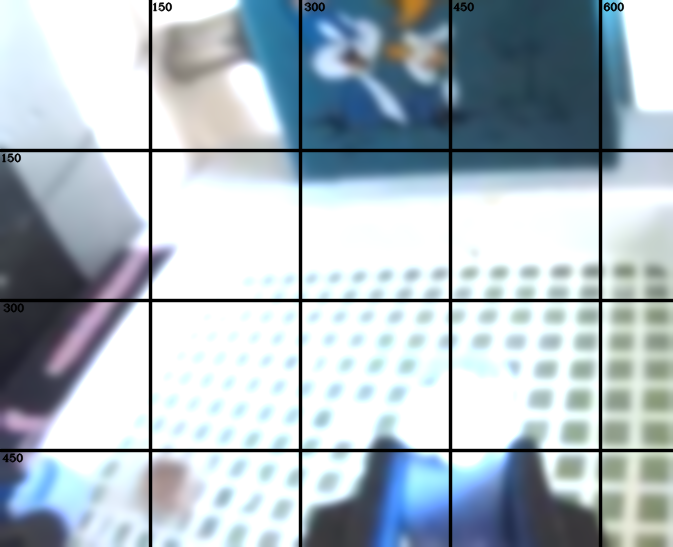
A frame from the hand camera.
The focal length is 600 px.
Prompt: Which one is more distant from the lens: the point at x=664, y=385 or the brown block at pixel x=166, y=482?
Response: the brown block at pixel x=166, y=482

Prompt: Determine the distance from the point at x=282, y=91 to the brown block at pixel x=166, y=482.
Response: approx. 30.1 cm

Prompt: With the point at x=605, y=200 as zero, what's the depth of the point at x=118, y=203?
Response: approx. 29.0 cm

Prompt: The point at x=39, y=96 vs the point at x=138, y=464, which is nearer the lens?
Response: the point at x=138, y=464

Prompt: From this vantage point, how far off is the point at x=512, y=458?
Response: approx. 10.5 cm

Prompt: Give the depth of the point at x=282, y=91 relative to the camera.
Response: approx. 44.6 cm

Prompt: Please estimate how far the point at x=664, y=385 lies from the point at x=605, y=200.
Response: approx. 10.3 cm

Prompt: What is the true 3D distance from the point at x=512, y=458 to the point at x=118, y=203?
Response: approx. 52.7 cm

